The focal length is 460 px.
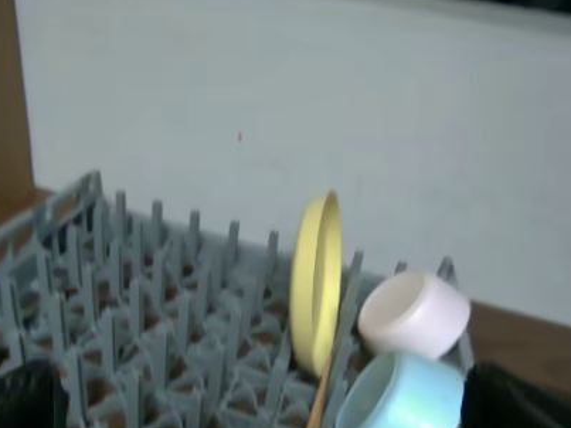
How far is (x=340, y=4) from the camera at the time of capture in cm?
56.2

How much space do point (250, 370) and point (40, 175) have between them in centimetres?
51.6

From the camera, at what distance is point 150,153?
68.4 cm

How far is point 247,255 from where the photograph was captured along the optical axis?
648 millimetres

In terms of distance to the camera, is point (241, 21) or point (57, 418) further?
point (241, 21)

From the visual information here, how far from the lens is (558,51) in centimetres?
54.2

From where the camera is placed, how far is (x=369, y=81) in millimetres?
589

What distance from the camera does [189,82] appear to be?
2.065 ft

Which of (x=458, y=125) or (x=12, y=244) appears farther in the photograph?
(x=458, y=125)

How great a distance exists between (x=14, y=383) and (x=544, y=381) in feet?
2.034

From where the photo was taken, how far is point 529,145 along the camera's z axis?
0.585 meters

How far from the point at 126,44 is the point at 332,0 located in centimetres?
28.2

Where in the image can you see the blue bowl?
(401,417)

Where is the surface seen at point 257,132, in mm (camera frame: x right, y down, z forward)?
(-41, -113, 641)

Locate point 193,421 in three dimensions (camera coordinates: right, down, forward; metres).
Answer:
(-0.076, 0.170, 0.368)

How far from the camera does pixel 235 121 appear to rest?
64.0 centimetres

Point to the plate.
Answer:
(316, 282)

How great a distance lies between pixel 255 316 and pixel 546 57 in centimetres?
45.0

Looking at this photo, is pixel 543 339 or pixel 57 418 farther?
pixel 543 339
